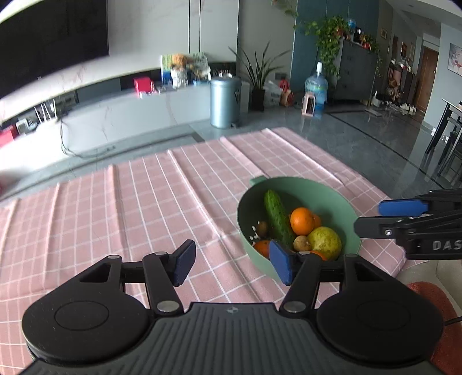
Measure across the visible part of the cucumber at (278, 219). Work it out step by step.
Actual span ≈ 3.1 cm
Edges: (269, 223), (287, 216)
Apparent span = √((287 − 269)² + (223 − 216)²) = 19 px
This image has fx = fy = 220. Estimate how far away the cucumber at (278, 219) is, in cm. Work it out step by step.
Depth = focal length × actual span / apparent span = 220 × 3.1 / 19 = 35.9 cm
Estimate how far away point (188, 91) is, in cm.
159.5
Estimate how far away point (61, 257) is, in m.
0.300
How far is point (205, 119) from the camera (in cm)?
181.1
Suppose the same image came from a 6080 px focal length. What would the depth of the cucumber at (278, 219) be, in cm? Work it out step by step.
Depth = focal length × actual span / apparent span = 6080 × 3.1 / 19 = 992.0 cm
